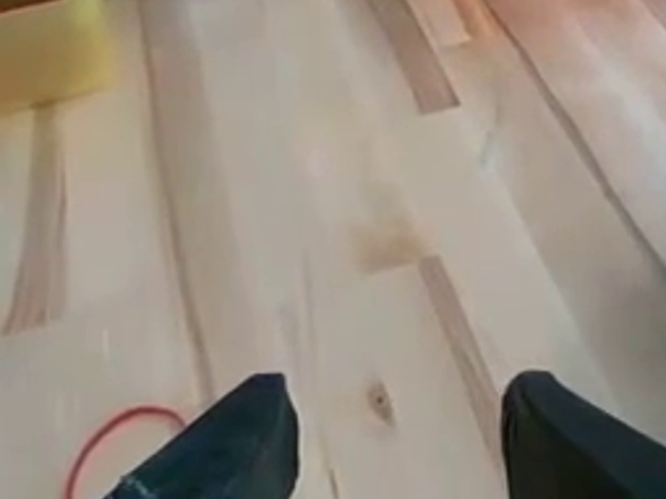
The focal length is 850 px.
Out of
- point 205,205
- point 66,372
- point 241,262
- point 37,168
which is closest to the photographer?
point 66,372

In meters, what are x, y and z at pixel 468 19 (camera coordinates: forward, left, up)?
(0.515, -0.081, 0.138)

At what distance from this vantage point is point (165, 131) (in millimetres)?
478

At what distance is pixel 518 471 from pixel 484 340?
27.5cm

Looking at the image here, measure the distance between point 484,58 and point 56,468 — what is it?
0.316 metres

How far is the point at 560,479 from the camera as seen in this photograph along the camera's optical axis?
0.281ft

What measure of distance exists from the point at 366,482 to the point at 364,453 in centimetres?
1.3

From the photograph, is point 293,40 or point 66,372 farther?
point 293,40

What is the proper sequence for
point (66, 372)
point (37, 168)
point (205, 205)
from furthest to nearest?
point (37, 168) → point (205, 205) → point (66, 372)

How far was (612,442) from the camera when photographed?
0.275 feet

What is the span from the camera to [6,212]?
1.472 ft

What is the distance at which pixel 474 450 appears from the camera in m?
0.337

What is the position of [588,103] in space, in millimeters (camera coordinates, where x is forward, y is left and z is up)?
(457, -137, 78)

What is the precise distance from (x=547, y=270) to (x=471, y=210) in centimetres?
5.0

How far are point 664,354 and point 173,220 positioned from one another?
0.240 metres

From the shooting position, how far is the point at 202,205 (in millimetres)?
438

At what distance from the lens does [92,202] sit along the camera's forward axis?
1.466 feet

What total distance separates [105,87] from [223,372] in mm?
220

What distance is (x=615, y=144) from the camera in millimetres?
435

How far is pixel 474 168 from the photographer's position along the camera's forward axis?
17.15 inches

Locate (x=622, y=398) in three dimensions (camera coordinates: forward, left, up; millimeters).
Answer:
(345, -118, -61)

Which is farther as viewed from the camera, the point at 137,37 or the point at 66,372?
the point at 137,37

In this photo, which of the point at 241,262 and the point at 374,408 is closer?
the point at 374,408
